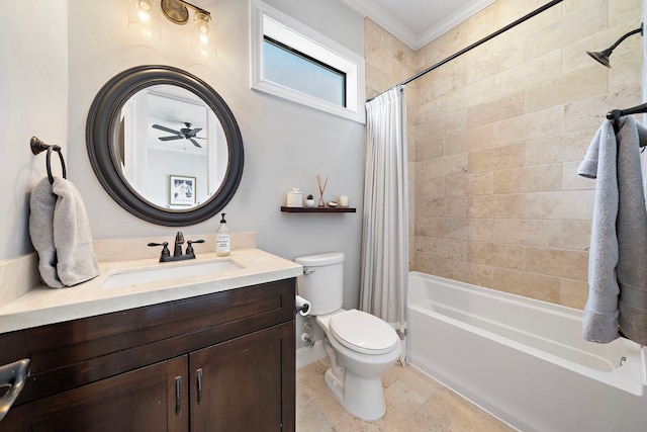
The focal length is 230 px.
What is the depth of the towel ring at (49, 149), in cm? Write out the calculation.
Endpoints: (32, 136), (66, 178)
True span ~ 18.0 cm
Span in the image = sqrt((66 - 32)**2 + (178 - 136)**2) = 54 px
Depth = focal length * true span / span in the image = 230 * 18.0 / 54 = 76.7 cm
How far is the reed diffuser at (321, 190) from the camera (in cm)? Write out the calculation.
Endpoints: (319, 174), (319, 206)
True span ~ 24.8 cm
Span in the image = 206 - 174 = 32 px
Depth = focal length * true span / span in the image = 230 * 24.8 / 32 = 178.2 cm
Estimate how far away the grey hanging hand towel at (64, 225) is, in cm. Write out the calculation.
Endpoints: (46, 177), (70, 286)
True span ~ 36.8 cm
Span in the image = sqrt((70 - 46)**2 + (286 - 177)**2) = 112 px
Depth = focal length * true span / span in the image = 230 * 36.8 / 112 = 75.6 cm
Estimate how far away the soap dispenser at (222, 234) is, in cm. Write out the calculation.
Endpoints: (223, 212), (223, 256)
True span ~ 23.6 cm
Span in the image = 256 - 212 = 44 px
Depth = focal length * true span / span in the image = 230 * 23.6 / 44 = 123.4 cm
